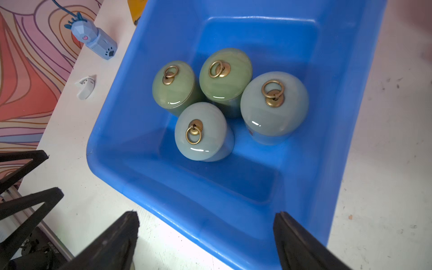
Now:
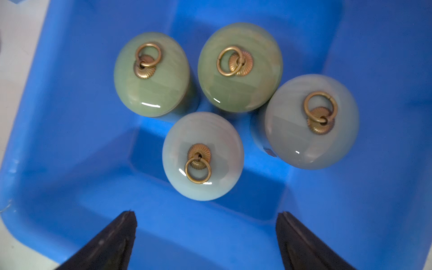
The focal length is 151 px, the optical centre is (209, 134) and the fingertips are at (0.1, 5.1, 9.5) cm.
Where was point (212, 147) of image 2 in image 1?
[203, 120]
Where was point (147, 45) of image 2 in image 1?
[170, 67]
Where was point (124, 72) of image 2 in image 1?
[157, 82]
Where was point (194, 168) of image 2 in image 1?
[191, 134]
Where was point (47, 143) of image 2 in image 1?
[114, 123]
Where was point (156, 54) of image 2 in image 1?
[175, 71]
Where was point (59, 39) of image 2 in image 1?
[127, 68]
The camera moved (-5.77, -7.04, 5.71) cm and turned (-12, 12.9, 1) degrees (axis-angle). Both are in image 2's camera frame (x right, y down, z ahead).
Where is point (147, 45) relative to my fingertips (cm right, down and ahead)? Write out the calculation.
Match in image 1: (170, 67)
Lens distortion: small, but non-square pixels can throw off triangulation
Depth ≈ 14.5 cm
Right of the camera ≈ -5.9 cm
Down from the camera ≈ -8.0 cm
From the fingertips = (right, down, depth) - fingertips = (-5.9, -8.0, 14.5) - (0.1, 5.1, 9.5) = (-6.0, -13.1, 5.0) cm
Between the fingers? no
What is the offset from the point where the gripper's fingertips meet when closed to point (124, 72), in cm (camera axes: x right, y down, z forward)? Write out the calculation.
Match in image 1: (157, 82)
Lens distortion: small, but non-square pixels can throw off triangulation
Depth ≈ 14.8 cm
Right of the camera ≈ -8.3 cm
Down from the camera ≈ -5.7 cm
From the fingertips = (right, down, depth) - fingertips = (-8.3, -5.7, 14.8) - (0.1, 5.1, 9.5) = (-8.4, -10.8, 5.3) cm
Between the fingers? no
